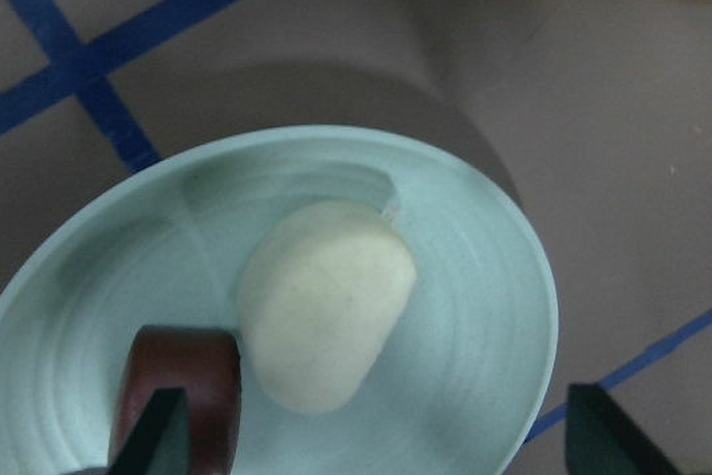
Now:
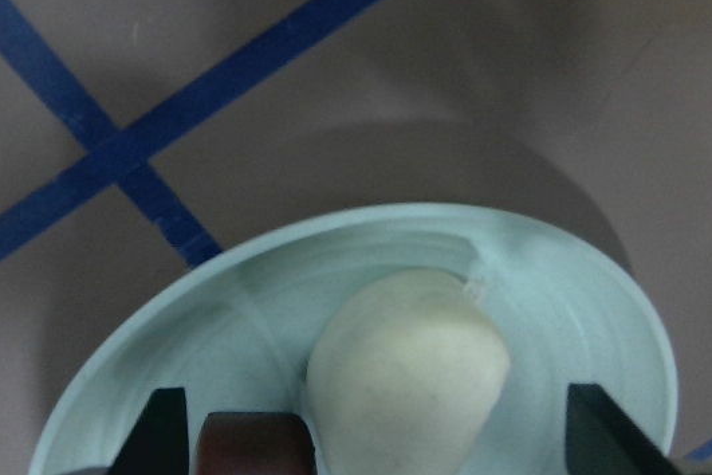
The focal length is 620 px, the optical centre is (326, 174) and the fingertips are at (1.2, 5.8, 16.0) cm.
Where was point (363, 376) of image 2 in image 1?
[289, 277]
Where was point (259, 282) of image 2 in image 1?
[199, 200]
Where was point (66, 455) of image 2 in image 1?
[4, 352]
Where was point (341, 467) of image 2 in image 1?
[264, 360]
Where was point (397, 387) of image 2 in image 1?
[318, 287]
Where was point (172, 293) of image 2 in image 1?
[120, 190]
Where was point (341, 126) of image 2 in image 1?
[282, 61]
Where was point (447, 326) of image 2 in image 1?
[365, 237]
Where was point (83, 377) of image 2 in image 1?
[29, 269]
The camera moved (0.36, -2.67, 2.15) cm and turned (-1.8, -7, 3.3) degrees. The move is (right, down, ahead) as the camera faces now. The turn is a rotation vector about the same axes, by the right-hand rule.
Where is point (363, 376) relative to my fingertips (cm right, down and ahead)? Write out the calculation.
Same point in image 1: (289, 277)
Lens distortion: small
With the camera's turn undone = (289, 277) rotated by (1.8, 7, -3.3) degrees = (370, 257)
Parallax in y = 257 - 376 = -119 px
Pixels from centre = 257 - 174 = 83 px
Depth = (focal length × move down - pixels from centre × move ahead) / parallax = (620 × (-2.67) - 83 × 2.15) / (-119) = (-1655.4 - 178.45) / (-119) = -1833.85 / (-119) = 15.4 cm
Right of the camera = (x - centre x) × depth / focal length = (363 - 326) × 15.4 / 620 = 0.9 cm
Down from the camera = (y - centre y) × depth / focal length = (376 - 174) × 15.4 / 620 = 5.0 cm
Offset = (right, down, depth) - fingertips = (0.9, 5.0, 15.4) - (1.2, 5.8, 16.0) = (-0.3, -0.8, -0.6) cm
If I closed now, would that point be between the fingertips? yes
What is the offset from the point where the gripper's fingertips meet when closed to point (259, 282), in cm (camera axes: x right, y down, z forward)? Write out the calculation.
Same point in image 1: (199, 200)
Lens distortion: small
With the camera's turn undone = (199, 200) rotated by (1.8, 7, -3.3) degrees = (278, 185)
Parallax in y = 185 - 282 = -97 px
Pixels from centre = 185 - 174 = 11 px
Depth = (focal length × move down - pixels from centre × move ahead) / parallax = (620 × (-2.67) - 11 × 2.15) / (-97) = (-1655.4 - 23.65) / (-97) = -1679.05 / (-97) = 17.3 cm
Right of the camera = (x - centre x) × depth / focal length = (259 - 326) × 17.3 / 620 = -1.9 cm
Down from the camera = (y - centre y) × depth / focal length = (282 - 174) × 17.3 / 620 = 3.0 cm
Offset = (right, down, depth) - fingertips = (-1.9, 3.0, 17.3) - (1.2, 5.8, 16.0) = (-3.1, -2.8, 1.3) cm
If I closed now, would that point be between the fingertips? no
